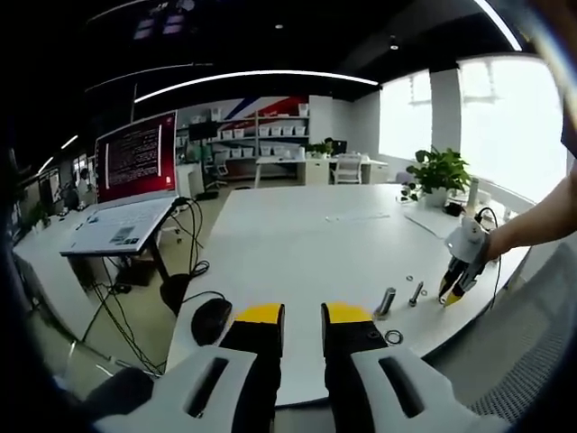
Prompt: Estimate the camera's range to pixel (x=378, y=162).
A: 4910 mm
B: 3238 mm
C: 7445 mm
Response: B: 3238 mm

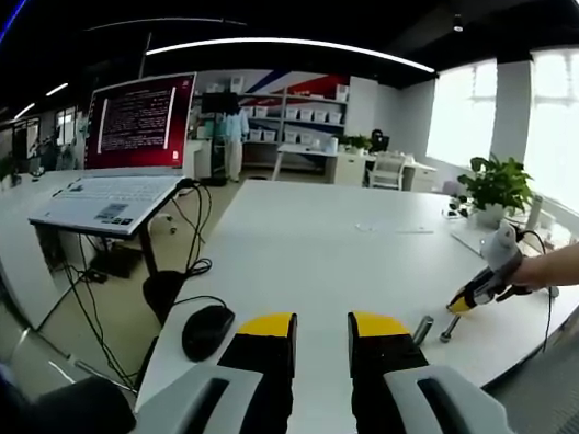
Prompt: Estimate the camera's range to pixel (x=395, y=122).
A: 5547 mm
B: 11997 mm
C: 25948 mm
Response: A: 5547 mm

